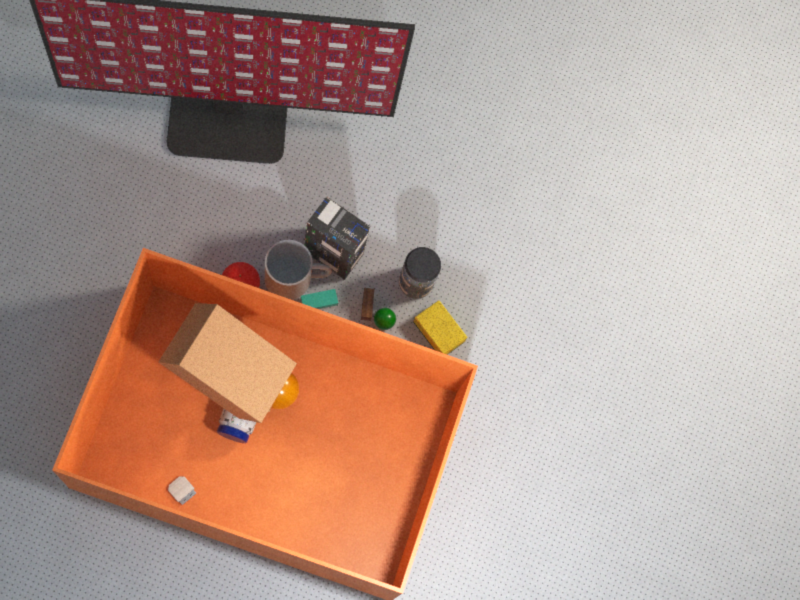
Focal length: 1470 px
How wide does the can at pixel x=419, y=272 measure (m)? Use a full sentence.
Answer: Measured across, the can at pixel x=419, y=272 comes to 0.06 meters.
